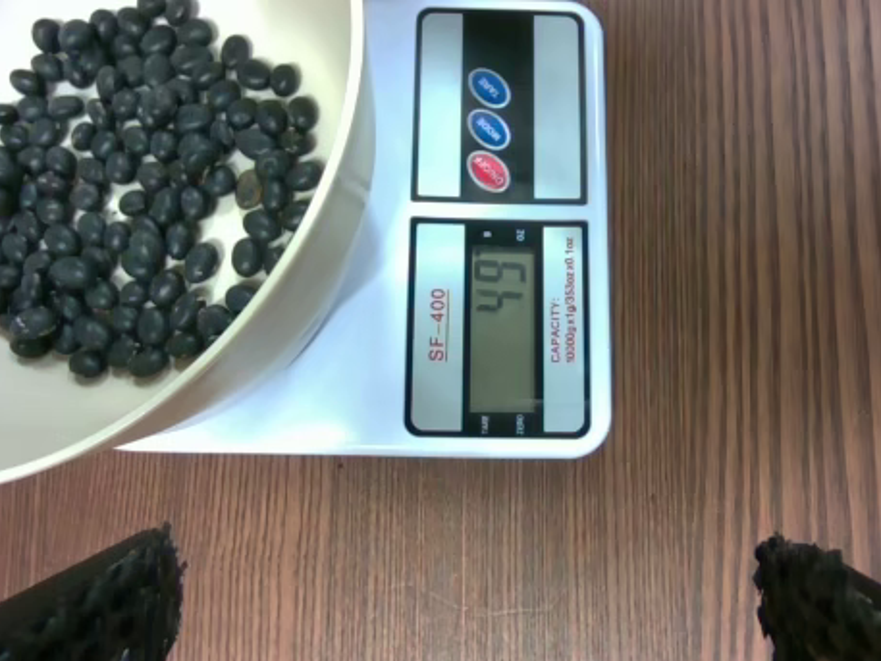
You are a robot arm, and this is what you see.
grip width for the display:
2.0 cm.
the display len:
5.2 cm.
